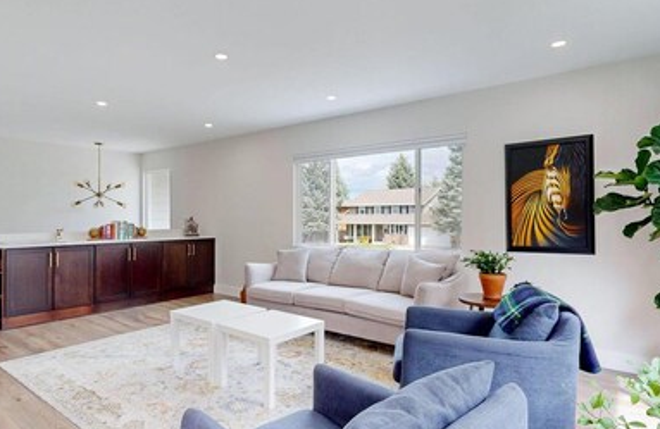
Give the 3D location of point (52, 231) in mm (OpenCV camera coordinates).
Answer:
(-4567, 310, 7086)

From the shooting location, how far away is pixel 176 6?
110 inches

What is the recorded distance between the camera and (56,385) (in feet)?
9.72

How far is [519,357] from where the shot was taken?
2.12m

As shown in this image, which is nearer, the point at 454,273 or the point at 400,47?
the point at 400,47

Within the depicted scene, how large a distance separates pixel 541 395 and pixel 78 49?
386cm

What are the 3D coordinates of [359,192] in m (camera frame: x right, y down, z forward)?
(0.34, -0.24, 5.49)

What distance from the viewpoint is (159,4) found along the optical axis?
2.78 meters

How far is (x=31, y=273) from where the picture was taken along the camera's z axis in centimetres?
477

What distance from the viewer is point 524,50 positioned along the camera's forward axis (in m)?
3.54

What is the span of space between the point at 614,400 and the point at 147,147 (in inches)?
292

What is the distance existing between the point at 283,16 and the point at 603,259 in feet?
10.2

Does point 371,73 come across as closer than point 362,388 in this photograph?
No

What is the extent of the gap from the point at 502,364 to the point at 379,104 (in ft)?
11.5

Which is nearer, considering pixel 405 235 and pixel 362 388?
pixel 362 388

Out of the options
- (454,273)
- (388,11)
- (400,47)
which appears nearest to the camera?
(388,11)

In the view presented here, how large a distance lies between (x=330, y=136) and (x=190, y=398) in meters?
3.72

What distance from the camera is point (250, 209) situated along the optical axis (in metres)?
6.52

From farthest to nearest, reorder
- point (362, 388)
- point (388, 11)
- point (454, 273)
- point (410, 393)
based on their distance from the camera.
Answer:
1. point (454, 273)
2. point (388, 11)
3. point (362, 388)
4. point (410, 393)

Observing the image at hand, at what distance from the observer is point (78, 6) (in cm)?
278

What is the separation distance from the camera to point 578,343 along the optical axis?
2.17 m

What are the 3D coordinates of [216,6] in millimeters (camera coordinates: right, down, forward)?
(-695, -1234, 2800)

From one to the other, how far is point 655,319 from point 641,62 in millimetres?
1999
